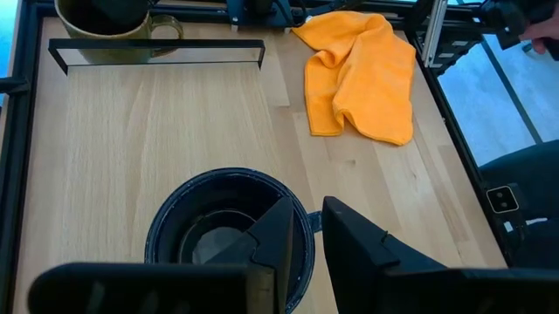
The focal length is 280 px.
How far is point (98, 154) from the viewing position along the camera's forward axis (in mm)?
261

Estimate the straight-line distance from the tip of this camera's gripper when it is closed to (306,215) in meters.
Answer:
0.085

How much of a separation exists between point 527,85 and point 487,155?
0.820m

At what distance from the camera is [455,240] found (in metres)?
0.484

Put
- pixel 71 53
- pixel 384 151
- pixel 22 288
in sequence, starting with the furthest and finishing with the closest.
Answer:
pixel 384 151
pixel 22 288
pixel 71 53

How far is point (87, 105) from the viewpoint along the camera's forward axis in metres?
0.274

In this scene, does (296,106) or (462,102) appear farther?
(462,102)

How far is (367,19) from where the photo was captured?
0.583 metres

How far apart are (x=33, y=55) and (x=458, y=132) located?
75.9 centimetres

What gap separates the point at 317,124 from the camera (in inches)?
19.79

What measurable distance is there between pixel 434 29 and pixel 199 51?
54.2 centimetres

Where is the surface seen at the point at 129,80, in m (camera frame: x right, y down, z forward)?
(-0.159, -0.083, 0.294)

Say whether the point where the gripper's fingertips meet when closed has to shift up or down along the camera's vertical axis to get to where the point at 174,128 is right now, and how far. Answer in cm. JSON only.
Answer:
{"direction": "up", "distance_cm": 5.1}

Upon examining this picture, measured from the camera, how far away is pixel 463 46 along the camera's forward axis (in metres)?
0.740

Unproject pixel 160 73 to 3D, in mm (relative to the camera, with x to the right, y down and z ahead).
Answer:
(-132, -94, 306)

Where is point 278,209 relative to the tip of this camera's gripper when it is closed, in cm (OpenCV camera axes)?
(-1.1, -0.3, -2.0)

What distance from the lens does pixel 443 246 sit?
0.474 m

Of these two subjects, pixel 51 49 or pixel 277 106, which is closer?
pixel 51 49

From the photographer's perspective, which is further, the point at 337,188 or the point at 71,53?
the point at 337,188

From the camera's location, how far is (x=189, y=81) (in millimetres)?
313

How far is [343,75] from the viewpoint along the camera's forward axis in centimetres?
52.7

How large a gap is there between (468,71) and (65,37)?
2.208 metres

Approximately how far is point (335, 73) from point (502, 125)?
1778mm

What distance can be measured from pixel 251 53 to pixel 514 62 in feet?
8.334

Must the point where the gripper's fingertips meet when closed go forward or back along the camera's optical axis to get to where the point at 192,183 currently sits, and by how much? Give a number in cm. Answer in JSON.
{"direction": "forward", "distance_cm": 7.2}

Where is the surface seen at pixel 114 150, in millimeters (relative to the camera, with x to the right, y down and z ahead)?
(-159, -9, 266)

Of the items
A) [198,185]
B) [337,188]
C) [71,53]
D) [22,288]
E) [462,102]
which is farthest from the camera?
[462,102]
